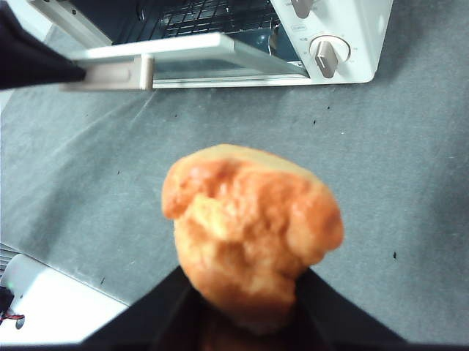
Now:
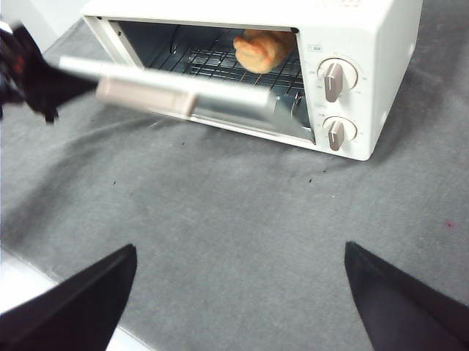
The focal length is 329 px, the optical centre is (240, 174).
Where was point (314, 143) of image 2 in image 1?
[308, 77]
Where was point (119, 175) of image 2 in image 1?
[121, 163]
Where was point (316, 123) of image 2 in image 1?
[301, 51]
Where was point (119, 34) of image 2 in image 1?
[74, 12]
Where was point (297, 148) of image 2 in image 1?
[294, 88]
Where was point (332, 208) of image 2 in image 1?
[343, 146]
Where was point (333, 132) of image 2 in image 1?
[321, 56]
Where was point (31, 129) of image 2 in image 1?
[36, 138]
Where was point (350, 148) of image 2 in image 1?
[348, 71]
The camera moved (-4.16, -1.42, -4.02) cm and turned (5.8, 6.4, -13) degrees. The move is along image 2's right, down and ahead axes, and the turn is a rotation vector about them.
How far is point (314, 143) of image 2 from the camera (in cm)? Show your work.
Same point in image 1: (308, 77)
Lens distortion: small
Corrected for the turn = (308, 77) rotated by (-5.8, -6.4, 13) degrees = (285, 126)
Shift in x = 285 - 314 = -29 px
Pixels from centre = 285 - 240 = 45 px
Depth = (focal length * move right - pixels from centre * move ahead) / shift = (329 * (-4.16) - 45 * (-4.02)) / (-29) = (-1368.64 - (-180.9)) / (-29) = -1187.74 / (-29) = 41.0 cm
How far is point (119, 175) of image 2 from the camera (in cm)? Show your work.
Same point in image 1: (121, 163)
Lens distortion: small
Corrected for the turn = (121, 163) rotated by (-5.8, -6.4, 13) degrees = (80, 164)
Shift in x = 80 - 119 = -39 px
Pixels from centre = 80 - 240 = -160 px
Depth = (focal length * move right - pixels from centre * move ahead) / shift = (329 * (-4.16) - (-160) * (-4.02)) / (-39) = (-1368.64 - 643.2) / (-39) = -2011.84 / (-39) = 51.6 cm
